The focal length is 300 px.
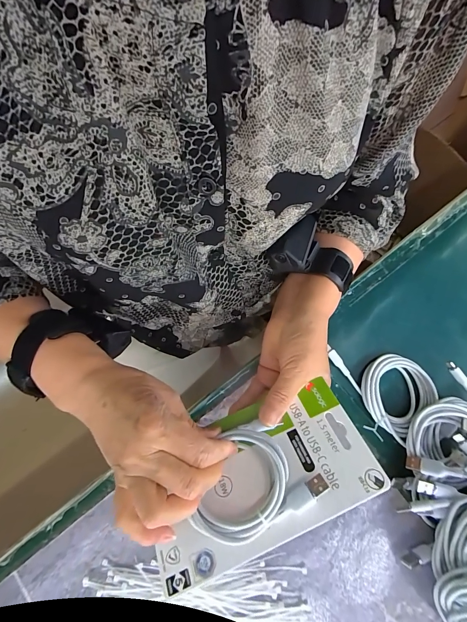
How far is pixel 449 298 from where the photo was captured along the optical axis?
383mm

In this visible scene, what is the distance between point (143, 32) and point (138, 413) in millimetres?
215

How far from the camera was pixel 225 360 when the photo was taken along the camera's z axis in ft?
1.808

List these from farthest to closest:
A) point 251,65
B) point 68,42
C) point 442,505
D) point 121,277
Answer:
point 442,505 → point 121,277 → point 251,65 → point 68,42

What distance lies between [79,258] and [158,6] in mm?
143

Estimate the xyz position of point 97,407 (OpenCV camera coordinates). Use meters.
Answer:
(-0.107, 0.076, 0.235)

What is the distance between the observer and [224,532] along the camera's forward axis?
0.709 ft

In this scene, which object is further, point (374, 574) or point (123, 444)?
point (374, 574)

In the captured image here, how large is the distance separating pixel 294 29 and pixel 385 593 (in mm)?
453

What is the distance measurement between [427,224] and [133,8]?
41.0cm

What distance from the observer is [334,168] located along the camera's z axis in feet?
0.664

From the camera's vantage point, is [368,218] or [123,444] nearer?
[123,444]

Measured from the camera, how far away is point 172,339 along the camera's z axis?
0.409m

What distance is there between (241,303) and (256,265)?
0.050 m

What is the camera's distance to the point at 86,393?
0.783 ft

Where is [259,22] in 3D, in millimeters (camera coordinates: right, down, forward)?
(12, -133, 138)

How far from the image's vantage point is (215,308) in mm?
318

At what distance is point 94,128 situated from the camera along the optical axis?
5.84 inches

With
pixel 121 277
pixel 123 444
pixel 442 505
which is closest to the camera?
pixel 123 444

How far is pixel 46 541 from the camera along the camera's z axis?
29.0cm

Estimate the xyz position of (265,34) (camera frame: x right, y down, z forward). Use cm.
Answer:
(1.5, -13.1, 14.2)

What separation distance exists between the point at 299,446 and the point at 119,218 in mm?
221

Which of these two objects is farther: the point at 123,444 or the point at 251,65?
the point at 123,444
